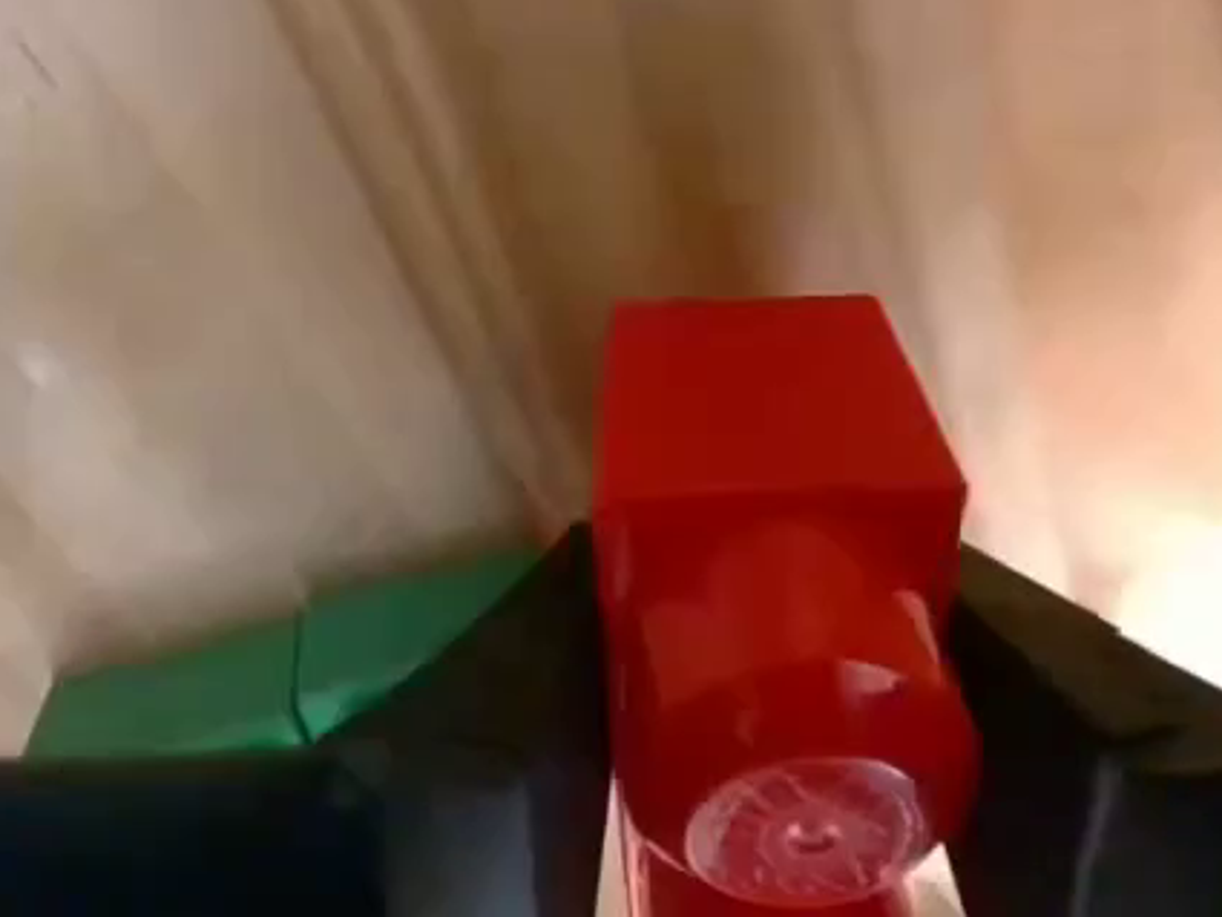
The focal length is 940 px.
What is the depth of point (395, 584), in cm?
13.1
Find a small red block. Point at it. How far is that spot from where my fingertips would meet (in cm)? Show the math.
Where the fingertips would meet: at (770, 560), depth ≈ 10.9 cm
Small red block: at (769, 530), depth ≈ 7.9 cm
Forward = object depth - fingertip depth = 7.9 - 10.9 = -3.0 cm
Right of the fingertips ≈ -0.3 cm
Down from the fingertips ≈ -0.8 cm
Total distance = √(forward² + right² + down²) = √((-3.0)² + (-0.3)² + (-0.8)²) = 3.1 cm
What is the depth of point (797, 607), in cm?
7.2
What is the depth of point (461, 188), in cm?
11.1
